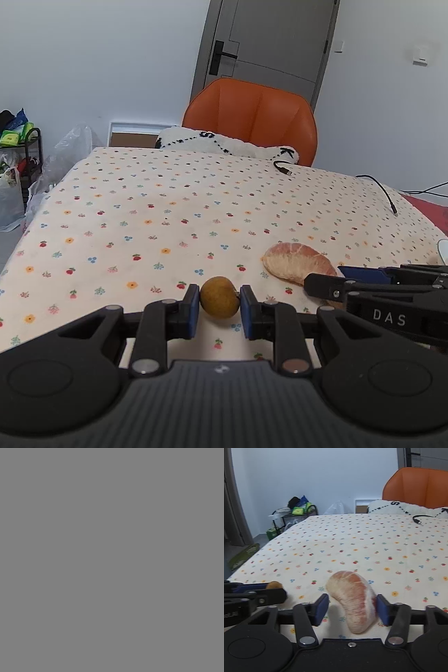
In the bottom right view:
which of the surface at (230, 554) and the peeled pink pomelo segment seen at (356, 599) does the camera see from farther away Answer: The surface at (230, 554) is the farther one.
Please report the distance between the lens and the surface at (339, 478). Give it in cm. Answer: Looks like 153.4 centimetres.
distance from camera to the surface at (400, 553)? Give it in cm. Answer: 23.8 centimetres from the camera.
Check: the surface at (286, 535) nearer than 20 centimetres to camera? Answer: No.
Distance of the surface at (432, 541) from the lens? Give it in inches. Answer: Its depth is about 10.1 inches.
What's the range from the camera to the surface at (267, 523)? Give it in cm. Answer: Close to 230.7 centimetres.
